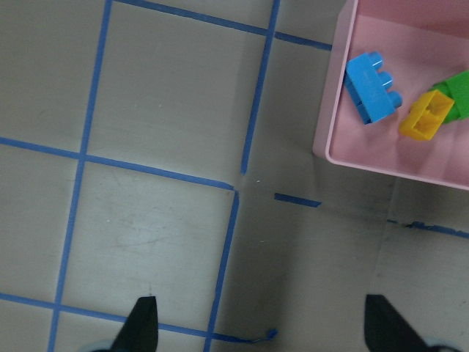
Q: Determine the vertical component, in the gripper camera image, of the yellow block's offset from the gripper's pointing line. Round it.
A: up by 4 in
Q: remaining end effector advance to the yellow block? Round it.
A: roughly 13 in
Q: Which way is the yellow block from the gripper, left or right?
A: right
